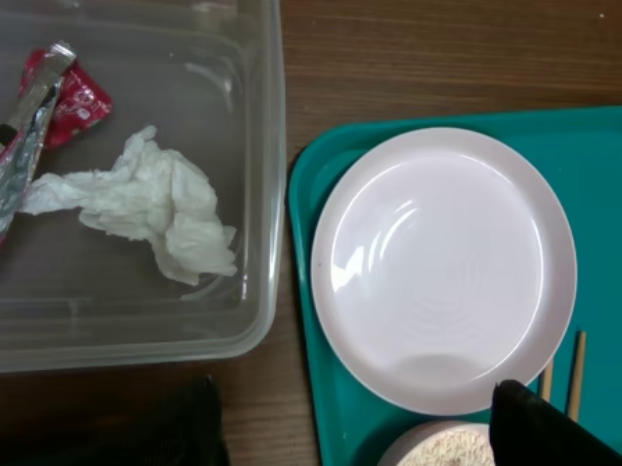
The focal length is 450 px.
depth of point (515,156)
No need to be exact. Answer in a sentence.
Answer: I'd estimate 30 cm.
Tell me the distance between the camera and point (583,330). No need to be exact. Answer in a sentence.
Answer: It's 32 cm away.
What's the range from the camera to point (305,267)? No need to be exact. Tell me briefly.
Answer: Depth: 28 cm.
